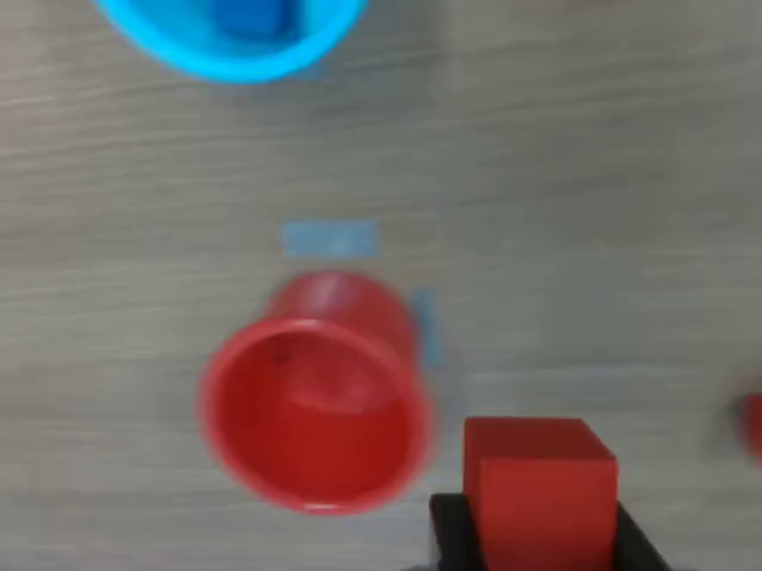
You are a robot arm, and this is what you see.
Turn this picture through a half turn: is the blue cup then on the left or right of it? right
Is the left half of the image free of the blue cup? no
